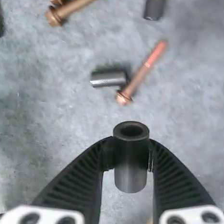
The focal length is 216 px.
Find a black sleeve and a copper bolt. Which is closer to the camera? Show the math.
Black sleeve: pixel (130, 159), depth ~ 11.7 cm
Copper bolt: pixel (141, 73), depth ~ 20.9 cm
Compare the depths: 11.7 < 20.9
Answer: black sleeve
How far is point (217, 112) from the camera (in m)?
0.230
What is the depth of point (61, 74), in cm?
22.5
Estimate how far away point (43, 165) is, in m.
0.267
